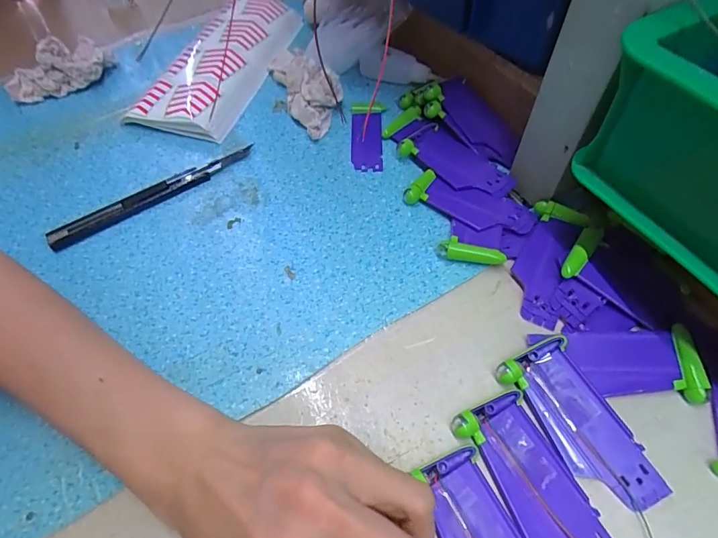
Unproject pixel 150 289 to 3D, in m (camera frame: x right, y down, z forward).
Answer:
(-0.141, 0.014, 0.289)

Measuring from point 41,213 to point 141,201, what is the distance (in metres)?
0.075

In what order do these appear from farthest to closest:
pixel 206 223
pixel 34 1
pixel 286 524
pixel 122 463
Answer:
pixel 34 1 > pixel 206 223 > pixel 122 463 > pixel 286 524

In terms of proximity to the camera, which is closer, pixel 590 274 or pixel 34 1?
pixel 590 274

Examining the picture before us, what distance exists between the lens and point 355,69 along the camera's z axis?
41.3 cm

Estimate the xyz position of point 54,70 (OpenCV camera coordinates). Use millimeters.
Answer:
(-281, -183, 392)

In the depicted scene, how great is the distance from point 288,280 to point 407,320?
85 millimetres

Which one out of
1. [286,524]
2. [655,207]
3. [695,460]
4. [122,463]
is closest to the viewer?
[286,524]

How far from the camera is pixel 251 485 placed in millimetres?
174

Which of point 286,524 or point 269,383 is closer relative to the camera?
point 286,524

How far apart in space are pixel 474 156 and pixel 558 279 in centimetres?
11.5

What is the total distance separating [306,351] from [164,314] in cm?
9.8

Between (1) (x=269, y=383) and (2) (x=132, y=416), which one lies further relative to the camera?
(1) (x=269, y=383)

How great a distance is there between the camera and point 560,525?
0.205 metres

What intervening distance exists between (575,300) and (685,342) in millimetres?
61

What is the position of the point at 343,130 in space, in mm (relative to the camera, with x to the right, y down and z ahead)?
(-13, -120, 367)

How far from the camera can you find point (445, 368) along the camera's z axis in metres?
0.254

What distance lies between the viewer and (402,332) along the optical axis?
0.875ft

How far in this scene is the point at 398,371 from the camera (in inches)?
9.97

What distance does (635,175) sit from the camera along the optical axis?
0.236 meters

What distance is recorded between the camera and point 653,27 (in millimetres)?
186

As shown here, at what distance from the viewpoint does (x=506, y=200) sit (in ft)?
1.020

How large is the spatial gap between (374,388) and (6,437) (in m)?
0.206
